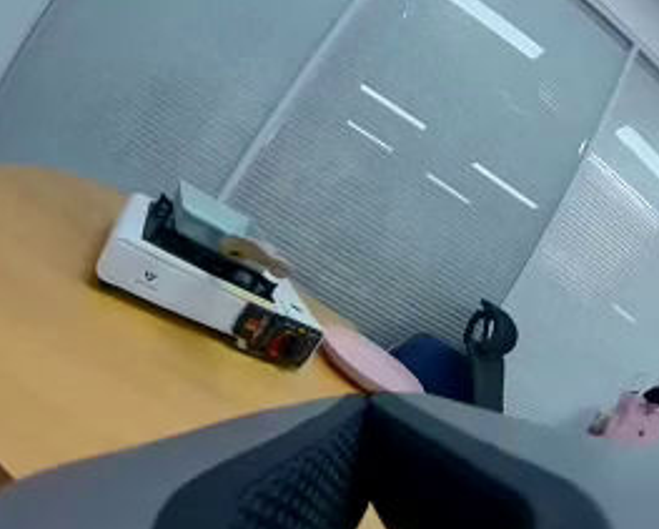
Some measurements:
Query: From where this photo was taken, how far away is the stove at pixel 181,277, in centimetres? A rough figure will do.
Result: 49 cm
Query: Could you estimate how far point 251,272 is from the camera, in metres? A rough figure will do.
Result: 0.58 m
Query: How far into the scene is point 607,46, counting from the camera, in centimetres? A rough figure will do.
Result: 123 cm
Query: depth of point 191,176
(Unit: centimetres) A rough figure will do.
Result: 129 cm
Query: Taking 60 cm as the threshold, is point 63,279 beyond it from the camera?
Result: No
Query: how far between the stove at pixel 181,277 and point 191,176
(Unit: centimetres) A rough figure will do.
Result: 91 cm
